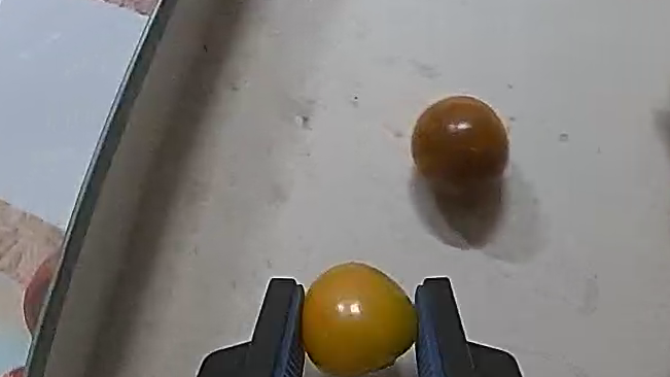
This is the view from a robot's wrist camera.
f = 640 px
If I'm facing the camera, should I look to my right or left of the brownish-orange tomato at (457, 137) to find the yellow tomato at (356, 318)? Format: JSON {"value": "right"}
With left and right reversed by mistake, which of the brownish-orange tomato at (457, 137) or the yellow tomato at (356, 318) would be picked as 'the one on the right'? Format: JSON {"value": "the yellow tomato"}
